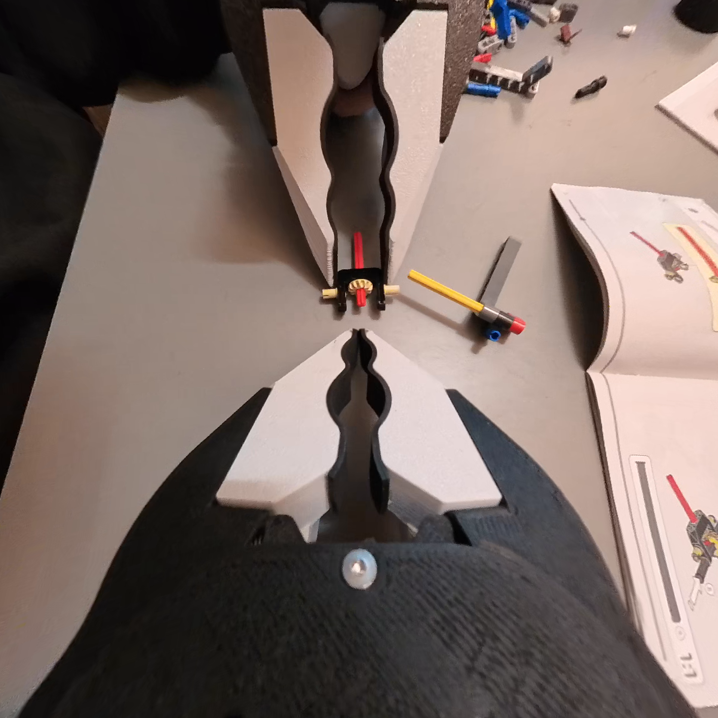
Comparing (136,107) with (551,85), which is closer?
(136,107)

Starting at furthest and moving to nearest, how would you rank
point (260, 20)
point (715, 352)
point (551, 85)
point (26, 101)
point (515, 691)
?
1. point (551, 85)
2. point (26, 101)
3. point (715, 352)
4. point (260, 20)
5. point (515, 691)

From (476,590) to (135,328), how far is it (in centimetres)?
17.6

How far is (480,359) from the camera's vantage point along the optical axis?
16.0 cm

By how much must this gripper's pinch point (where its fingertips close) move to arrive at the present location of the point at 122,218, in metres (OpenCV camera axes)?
(-0.134, -0.065, 0.017)

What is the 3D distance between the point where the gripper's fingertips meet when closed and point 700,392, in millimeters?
184

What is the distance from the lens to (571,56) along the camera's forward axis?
0.780 ft

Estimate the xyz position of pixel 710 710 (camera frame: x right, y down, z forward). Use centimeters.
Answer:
(14.1, 14.1, 12.1)

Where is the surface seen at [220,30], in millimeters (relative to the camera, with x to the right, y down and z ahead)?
(-86, -203, 186)

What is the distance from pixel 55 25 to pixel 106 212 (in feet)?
0.373

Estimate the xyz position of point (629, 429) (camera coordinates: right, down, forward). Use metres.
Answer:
(0.135, 0.036, 0.151)

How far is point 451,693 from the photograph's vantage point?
38 millimetres

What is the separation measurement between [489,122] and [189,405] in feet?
0.866

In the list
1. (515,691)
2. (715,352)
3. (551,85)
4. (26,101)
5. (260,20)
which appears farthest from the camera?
(551,85)

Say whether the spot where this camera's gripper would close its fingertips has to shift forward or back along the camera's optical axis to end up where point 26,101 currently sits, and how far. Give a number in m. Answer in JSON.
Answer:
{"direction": "forward", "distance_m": 0.039}

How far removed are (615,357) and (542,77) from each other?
203mm

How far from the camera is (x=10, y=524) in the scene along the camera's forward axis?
12.4cm

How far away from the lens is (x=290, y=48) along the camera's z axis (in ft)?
0.369

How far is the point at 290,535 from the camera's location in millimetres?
57

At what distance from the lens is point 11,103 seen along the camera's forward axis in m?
0.188

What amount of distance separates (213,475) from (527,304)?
17.5cm

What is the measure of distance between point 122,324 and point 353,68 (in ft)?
0.553

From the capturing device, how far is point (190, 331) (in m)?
0.154

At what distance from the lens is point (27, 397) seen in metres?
0.147

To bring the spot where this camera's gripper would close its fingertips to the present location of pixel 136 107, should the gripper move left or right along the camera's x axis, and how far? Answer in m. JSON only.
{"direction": "left", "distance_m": 0.143}

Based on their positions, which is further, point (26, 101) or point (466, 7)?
point (26, 101)

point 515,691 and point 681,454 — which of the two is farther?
point 681,454
